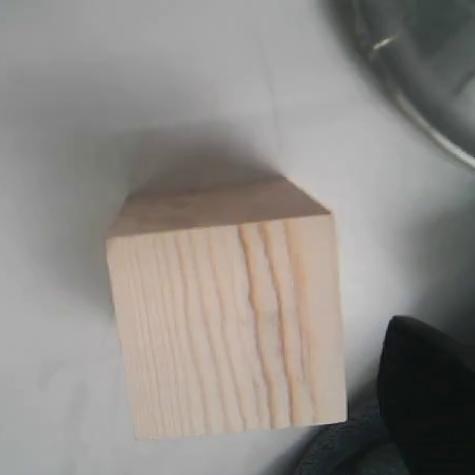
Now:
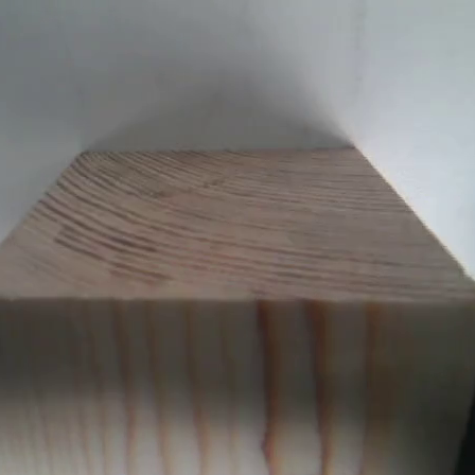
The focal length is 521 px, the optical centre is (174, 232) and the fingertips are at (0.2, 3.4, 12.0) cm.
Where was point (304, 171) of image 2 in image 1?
[258, 187]
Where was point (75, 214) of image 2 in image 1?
[142, 214]
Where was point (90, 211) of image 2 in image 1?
[149, 213]
